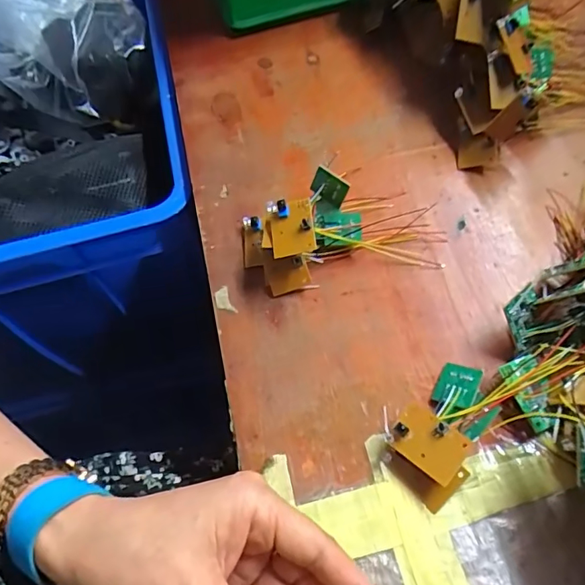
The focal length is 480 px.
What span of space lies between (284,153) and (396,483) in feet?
0.960

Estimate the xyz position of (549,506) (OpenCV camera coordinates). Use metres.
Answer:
(0.148, 0.123, 0.278)

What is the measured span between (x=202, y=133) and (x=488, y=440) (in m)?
0.371

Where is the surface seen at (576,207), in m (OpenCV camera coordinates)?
(0.231, -0.069, 0.394)

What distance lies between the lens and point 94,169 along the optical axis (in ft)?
1.702

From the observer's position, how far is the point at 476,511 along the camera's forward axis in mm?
280

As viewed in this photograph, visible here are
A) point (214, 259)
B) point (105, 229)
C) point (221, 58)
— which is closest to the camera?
point (214, 259)

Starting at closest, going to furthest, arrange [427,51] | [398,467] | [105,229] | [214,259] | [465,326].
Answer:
1. [398,467]
2. [465,326]
3. [214,259]
4. [105,229]
5. [427,51]

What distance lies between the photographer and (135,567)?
192 mm

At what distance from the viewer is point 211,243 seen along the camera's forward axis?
1.322 ft

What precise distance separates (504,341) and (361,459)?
0.431ft

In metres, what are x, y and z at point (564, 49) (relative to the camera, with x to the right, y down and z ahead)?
(0.264, -0.235, 0.470)

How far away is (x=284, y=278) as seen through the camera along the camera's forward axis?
36.5cm

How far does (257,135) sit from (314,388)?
0.864ft

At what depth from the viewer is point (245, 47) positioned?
0.562m

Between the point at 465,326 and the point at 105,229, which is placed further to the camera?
the point at 105,229

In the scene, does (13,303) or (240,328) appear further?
(13,303)

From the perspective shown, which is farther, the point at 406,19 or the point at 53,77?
the point at 53,77

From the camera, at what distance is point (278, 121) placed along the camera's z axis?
0.468 metres

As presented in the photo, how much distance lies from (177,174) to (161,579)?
361 mm

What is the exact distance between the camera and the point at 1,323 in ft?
1.712

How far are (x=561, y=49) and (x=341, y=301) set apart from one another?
0.345 m

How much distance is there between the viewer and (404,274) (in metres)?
0.368
